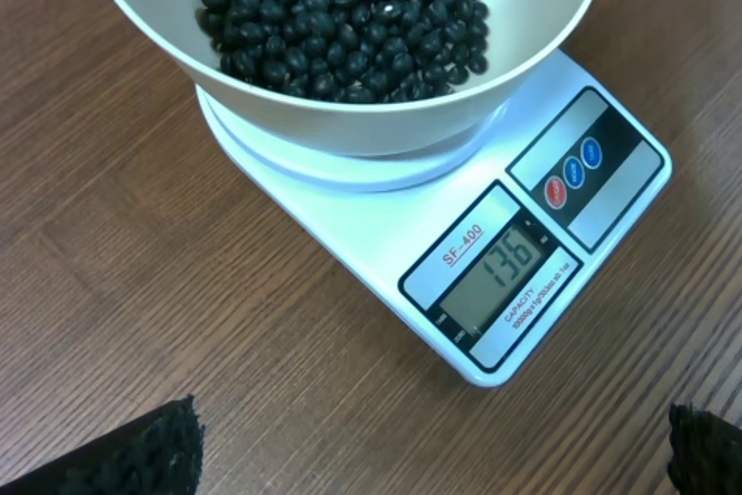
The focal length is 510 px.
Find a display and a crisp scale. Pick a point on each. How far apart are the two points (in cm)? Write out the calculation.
Display: pixel (499, 273), depth ≈ 22.1 cm
Crisp scale: pixel (478, 224), depth ≈ 22.3 cm
Gap in the image plane ≈ 2.3 cm
Depth gap = 22.3 - 22.1 = 0.2 cm
Total distance = √(gap in the image plane² + depth gap²) = √(2.3² + 0.2²) = 2.3 cm
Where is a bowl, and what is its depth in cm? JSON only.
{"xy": [536, 2], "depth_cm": 20.5}
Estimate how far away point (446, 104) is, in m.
0.144
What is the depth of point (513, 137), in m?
0.235
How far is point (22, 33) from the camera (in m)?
0.243
